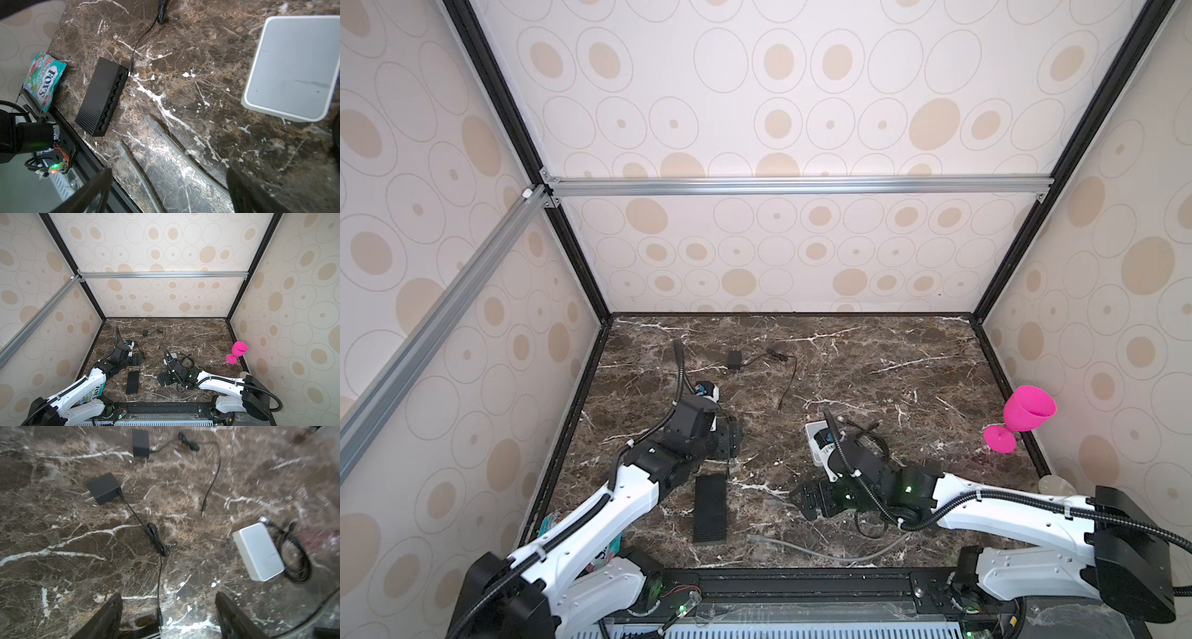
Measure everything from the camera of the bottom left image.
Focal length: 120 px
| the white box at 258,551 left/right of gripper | right |
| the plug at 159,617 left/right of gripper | left |
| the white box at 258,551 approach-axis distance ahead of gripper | 14 cm |
